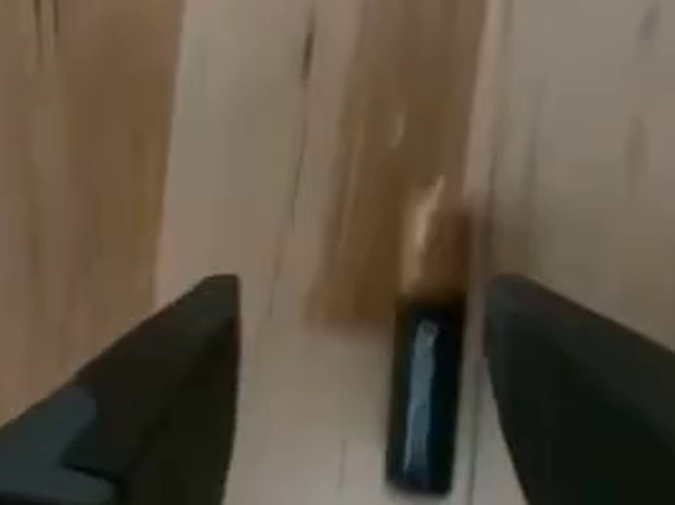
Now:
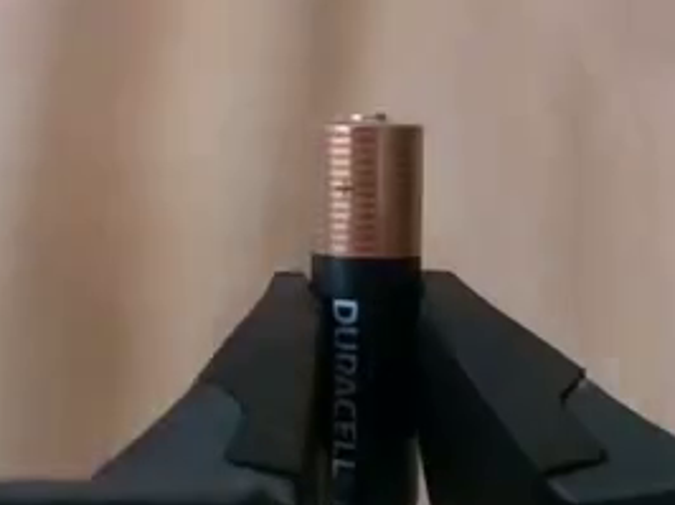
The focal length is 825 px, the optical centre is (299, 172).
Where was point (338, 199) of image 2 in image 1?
moved
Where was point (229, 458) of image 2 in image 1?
on the gripper
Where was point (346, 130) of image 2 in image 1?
moved
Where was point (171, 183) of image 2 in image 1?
out of view
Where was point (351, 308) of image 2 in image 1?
on the gripper
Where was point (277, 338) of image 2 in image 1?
on the gripper
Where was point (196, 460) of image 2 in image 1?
on the gripper
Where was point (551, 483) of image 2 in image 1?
on the gripper
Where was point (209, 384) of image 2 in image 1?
on the gripper
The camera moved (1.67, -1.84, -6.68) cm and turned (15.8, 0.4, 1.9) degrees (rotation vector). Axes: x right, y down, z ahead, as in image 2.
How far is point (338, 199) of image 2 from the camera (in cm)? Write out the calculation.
Match in image 1: it moved, so can't triangulate
Depth ≈ 9.6 cm
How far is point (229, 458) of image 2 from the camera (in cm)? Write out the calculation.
Match in image 1: it moves with the camera, so can't triangulate
Depth ≈ 6.0 cm
